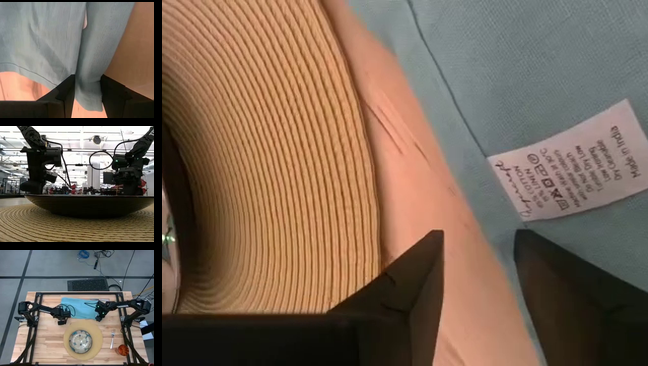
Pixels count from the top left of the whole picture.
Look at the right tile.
### Verify: width of the white care label at column 581, row 161 > 1 centimeter?
Yes

### depth from camera for the white care label at column 581, row 161
Measure in centimeters.
Roughly 8.9 centimeters from the viewpoint.

### I'm curious how long the white care label at column 581, row 161 is. Measure in centimeters.
3.9 centimeters or so.

